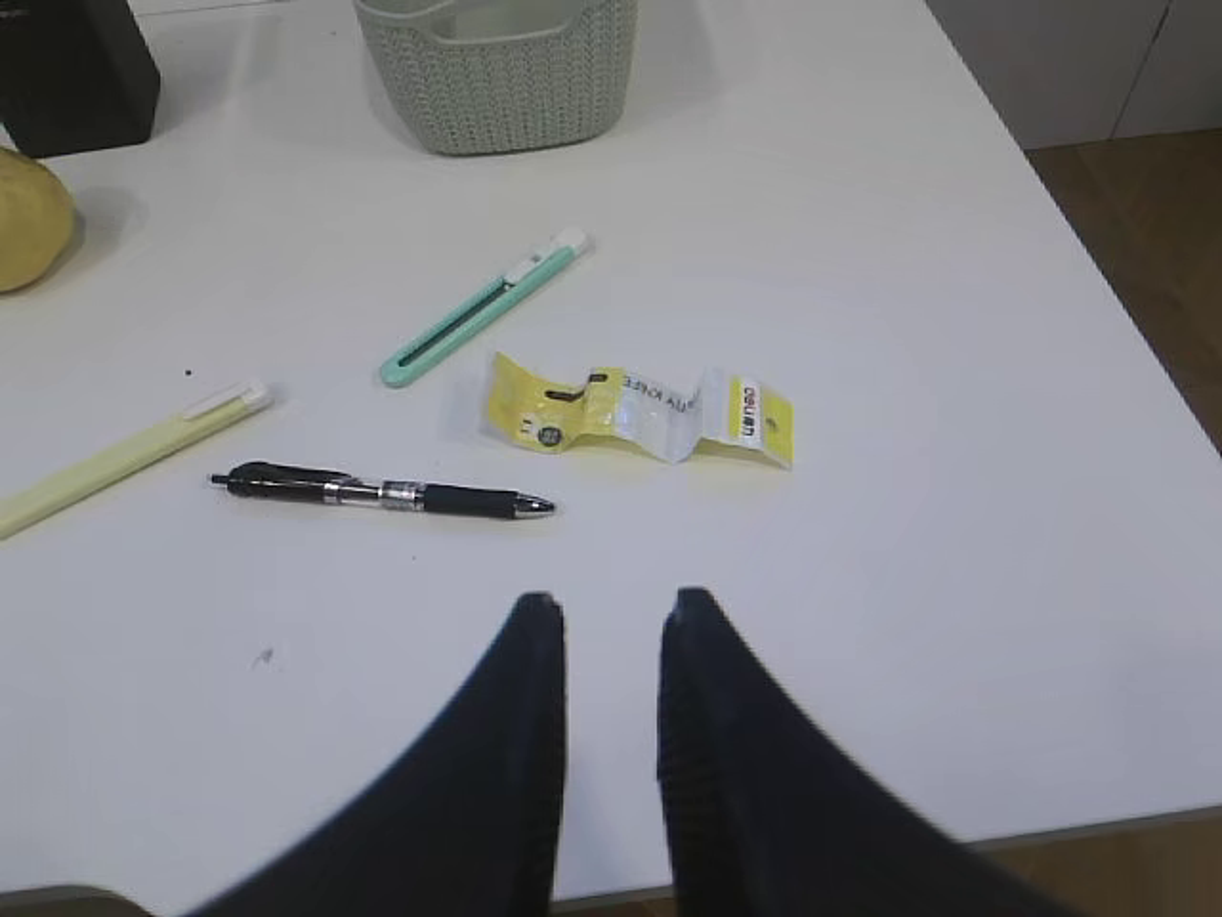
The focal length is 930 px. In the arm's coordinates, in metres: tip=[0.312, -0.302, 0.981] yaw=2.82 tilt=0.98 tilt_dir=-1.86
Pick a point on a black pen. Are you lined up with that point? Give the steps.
Black pen: pixel (382, 493)
Where the gripper would land if lowered vertically: (629, 855)
Error right in the picture ≈ -0.097 m
Error up in the picture ≈ 0.139 m
Picture right, in the arm's axes = (cos(yaw), sin(yaw)) = (cos(2.82), sin(2.82)) = (-0.949, 0.316)
Picture up, in the arm's axes = (-sin(yaw), cos(yaw)) = (-0.316, -0.949)
Move = error right × picture right + error up × picture up = -0.097 × (-0.949, 0.316) + 0.139 × (-0.316, -0.949) = (0.048, -0.163) m
New position = tip + move = (0.312, -0.302) + (0.048, -0.163) = (0.360, -0.465) m
Length of the move = √(0.048² + (-0.163)²) = 0.170 m
Lined up (within 0.02 m)? 0.170 ≥ 0.02, so no
